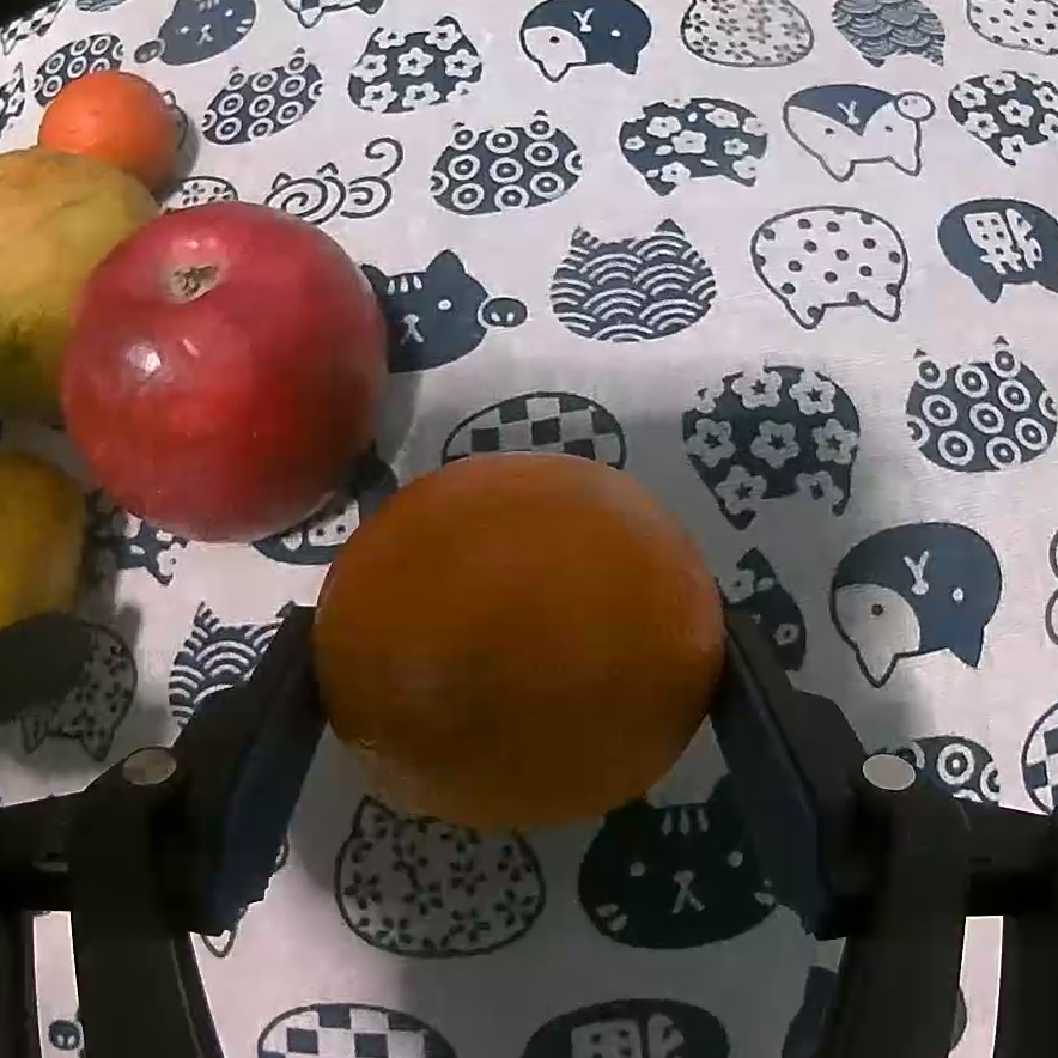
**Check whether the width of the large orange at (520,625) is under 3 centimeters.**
no

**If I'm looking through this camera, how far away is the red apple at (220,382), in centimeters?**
12.1

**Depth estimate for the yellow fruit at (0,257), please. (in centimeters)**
13.5

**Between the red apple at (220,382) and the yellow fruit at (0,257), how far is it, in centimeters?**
7.5

